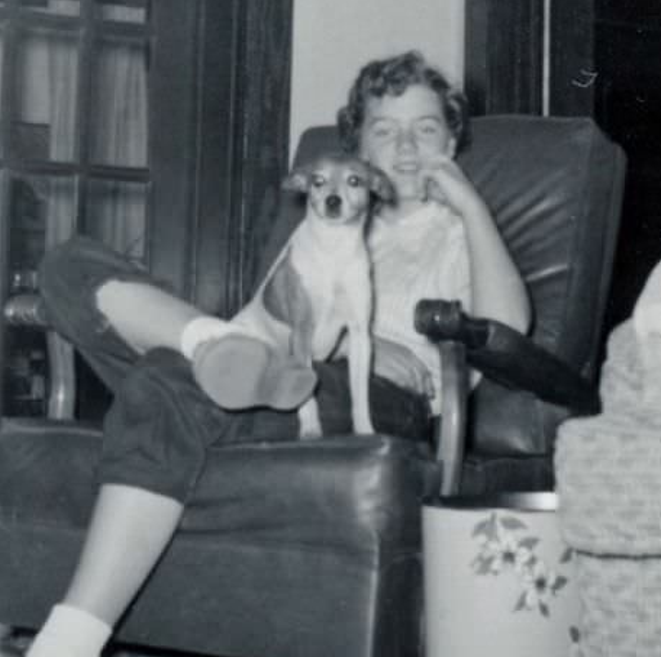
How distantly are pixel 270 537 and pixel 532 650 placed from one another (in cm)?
42

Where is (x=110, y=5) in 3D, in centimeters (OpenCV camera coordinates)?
(-60, -89, 402)

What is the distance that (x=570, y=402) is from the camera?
2.27 metres

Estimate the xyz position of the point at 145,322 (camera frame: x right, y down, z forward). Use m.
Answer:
(-0.27, -0.01, 2.19)

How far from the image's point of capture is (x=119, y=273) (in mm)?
2267

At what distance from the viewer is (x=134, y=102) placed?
404 cm

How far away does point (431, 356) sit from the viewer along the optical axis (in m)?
2.47

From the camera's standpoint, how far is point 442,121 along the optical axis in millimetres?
2621

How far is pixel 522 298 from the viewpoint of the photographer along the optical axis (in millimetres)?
2301

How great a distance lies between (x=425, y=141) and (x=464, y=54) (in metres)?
1.72

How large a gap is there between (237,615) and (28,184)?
2.12 m

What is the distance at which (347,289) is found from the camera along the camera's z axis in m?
2.39

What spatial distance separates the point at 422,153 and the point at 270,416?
2.03 feet

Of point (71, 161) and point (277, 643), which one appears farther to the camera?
point (71, 161)

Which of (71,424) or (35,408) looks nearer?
(71,424)

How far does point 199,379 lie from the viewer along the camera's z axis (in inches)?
80.9

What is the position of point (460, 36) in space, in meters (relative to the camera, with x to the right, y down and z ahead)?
(0.38, -0.85, 4.25)

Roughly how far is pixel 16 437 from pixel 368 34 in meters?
2.09

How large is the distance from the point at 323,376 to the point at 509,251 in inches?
16.4

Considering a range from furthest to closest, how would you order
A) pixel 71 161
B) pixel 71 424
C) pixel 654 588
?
pixel 71 161 > pixel 71 424 > pixel 654 588

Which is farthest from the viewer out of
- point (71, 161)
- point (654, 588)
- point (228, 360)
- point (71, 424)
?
point (71, 161)

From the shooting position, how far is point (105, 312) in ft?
7.39

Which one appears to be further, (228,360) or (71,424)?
(71,424)
